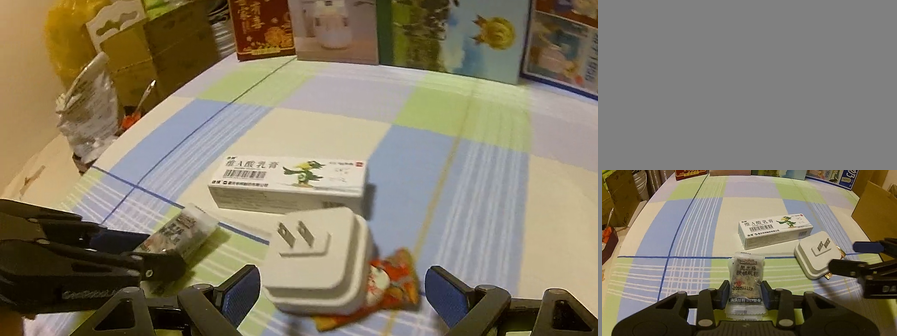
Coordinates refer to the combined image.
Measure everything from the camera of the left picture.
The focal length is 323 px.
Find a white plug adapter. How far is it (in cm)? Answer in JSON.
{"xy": [319, 261], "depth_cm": 17.5}
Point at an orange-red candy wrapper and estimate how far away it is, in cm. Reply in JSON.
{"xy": [393, 285], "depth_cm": 18.3}
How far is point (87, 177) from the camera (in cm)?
32.3
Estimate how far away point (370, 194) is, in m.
0.259
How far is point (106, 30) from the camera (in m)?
0.946
